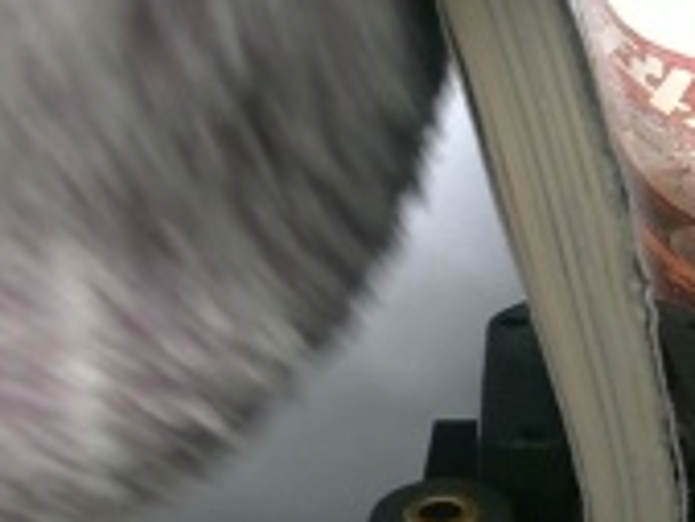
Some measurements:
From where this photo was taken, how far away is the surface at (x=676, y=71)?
273 mm
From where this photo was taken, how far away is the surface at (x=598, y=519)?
68 mm
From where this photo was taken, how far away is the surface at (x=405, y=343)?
199 mm
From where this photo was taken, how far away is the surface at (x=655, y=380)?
66 mm
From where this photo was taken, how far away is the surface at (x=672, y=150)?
237 mm
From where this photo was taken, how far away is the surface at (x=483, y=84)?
64 mm
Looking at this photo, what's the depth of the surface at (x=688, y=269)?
194 mm
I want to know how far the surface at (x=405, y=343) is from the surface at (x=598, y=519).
131 mm
